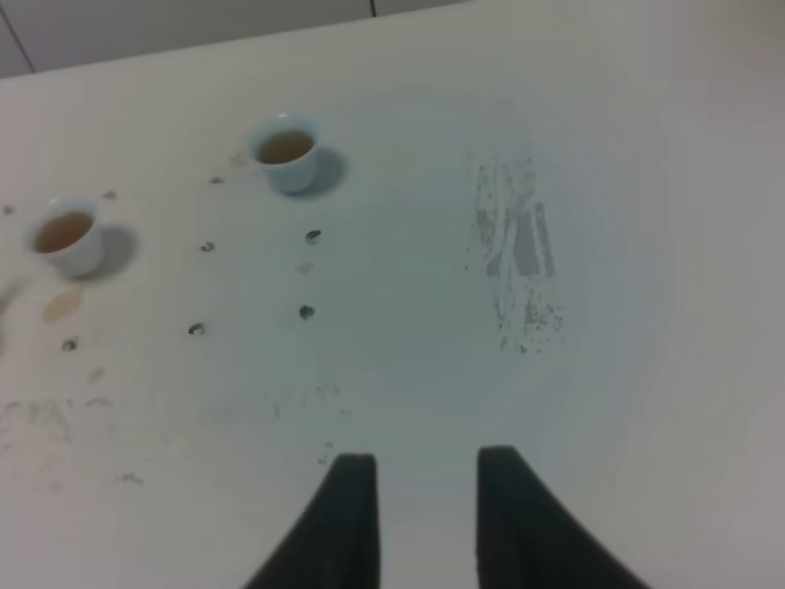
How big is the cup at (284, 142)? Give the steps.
True span ≈ 5.0 cm
Edges: (268, 122), (313, 178)
Apparent span = √((313 − 268)² + (178 − 122)²) = 72 px
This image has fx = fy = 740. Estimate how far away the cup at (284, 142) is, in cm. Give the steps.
Depth = focal length × true span / apparent span = 740 × 5.0 / 72 = 51.4 cm
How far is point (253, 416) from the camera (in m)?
0.432
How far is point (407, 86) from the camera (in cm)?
62.1
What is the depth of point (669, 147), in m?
0.517
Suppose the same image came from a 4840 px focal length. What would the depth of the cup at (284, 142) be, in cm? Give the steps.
Depth = focal length × true span / apparent span = 4840 × 5.0 / 72 = 336.1 cm
